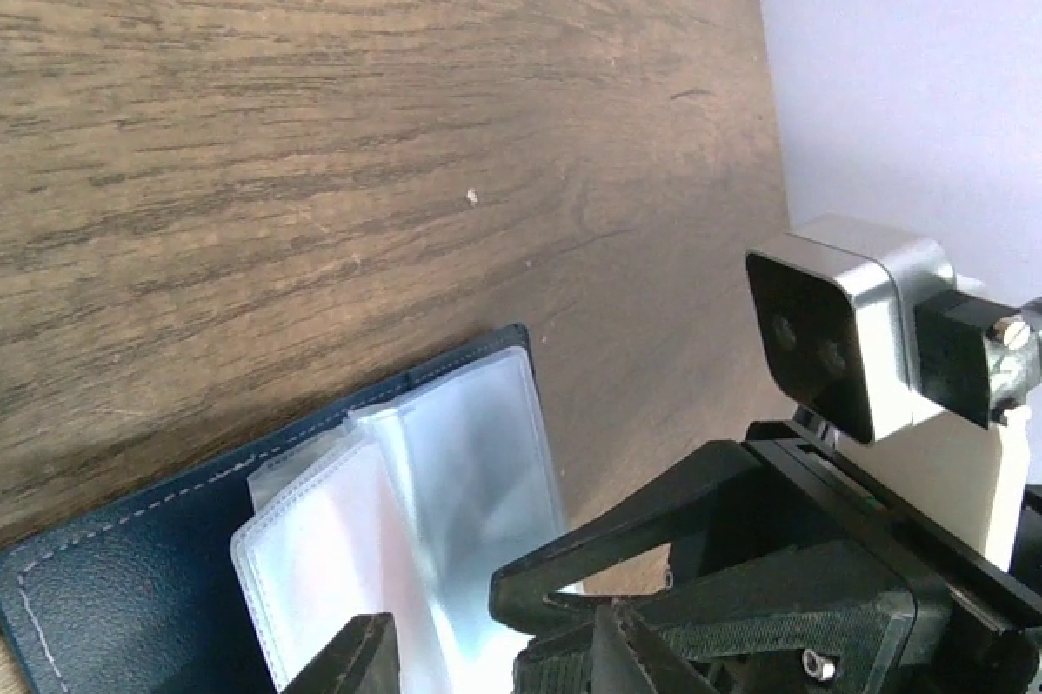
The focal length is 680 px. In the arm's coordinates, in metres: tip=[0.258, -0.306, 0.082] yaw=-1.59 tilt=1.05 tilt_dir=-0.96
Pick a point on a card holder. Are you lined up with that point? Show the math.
Card holder: at (120, 606)
Going straight down, the gripper lands at: (287, 615)
Gap right in the image ~ -0.018 m
Gap up in the image ~ 0.002 m
Image right, in the arm's axes = (cos(yaw), sin(yaw)) = (cos(-1.59), sin(-1.59)) = (-0.019, -1.000)
Image up, in the arm's axes = (-sin(yaw), cos(yaw)) = (1.000, -0.019)
Move = gap right * image right + gap up * image up = -0.018 * (-0.019, -1.000) + 0.002 * (1.000, -0.019) = (0.002, 0.018) m
Target = tip + move = (0.258, -0.306) + (0.002, 0.018) = (0.260, -0.288) m
Distance to move = sqrt(0.002**2 + 0.018**2) = 0.018 m
Lined up (within 0.02 m)? 0.018 < 0.02, so yes
